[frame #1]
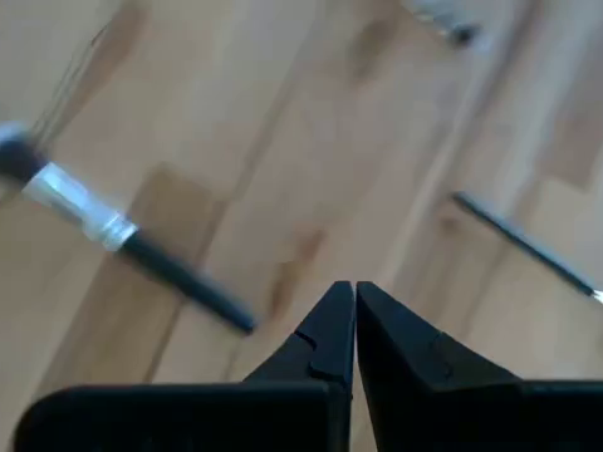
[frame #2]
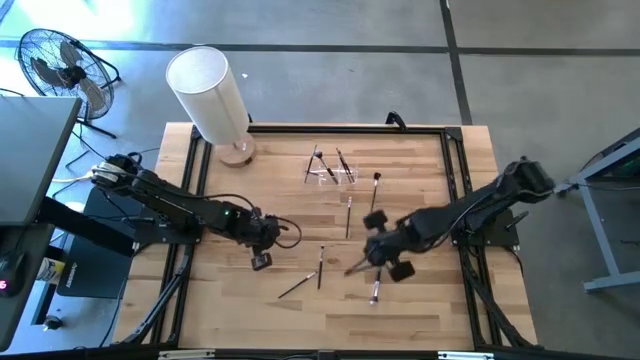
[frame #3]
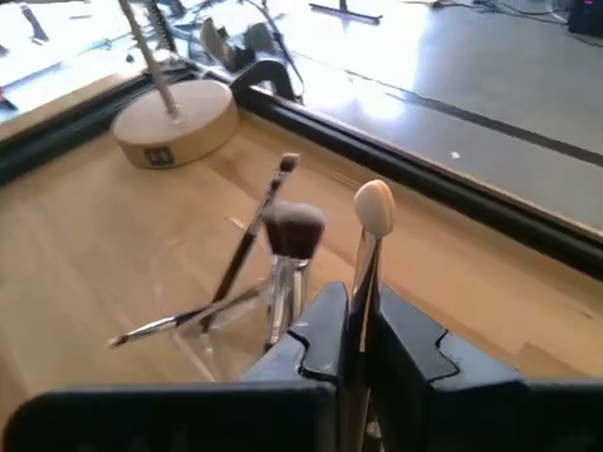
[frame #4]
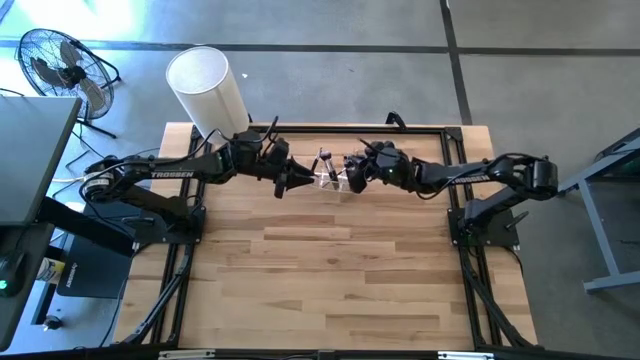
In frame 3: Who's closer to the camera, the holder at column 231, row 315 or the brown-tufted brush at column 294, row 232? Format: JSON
{"estimate": "brown-tufted brush"}
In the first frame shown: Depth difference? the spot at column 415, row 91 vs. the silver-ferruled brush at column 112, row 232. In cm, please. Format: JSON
{"estimate_cm": 2.8}
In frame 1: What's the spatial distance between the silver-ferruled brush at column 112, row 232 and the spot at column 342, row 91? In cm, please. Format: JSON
{"estimate_cm": 12.8}
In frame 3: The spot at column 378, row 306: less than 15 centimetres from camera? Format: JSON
{"estimate": true}
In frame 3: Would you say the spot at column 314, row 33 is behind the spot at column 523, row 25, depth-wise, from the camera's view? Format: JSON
{"estimate": true}
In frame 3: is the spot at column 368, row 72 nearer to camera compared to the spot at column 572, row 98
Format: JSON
{"estimate": false}
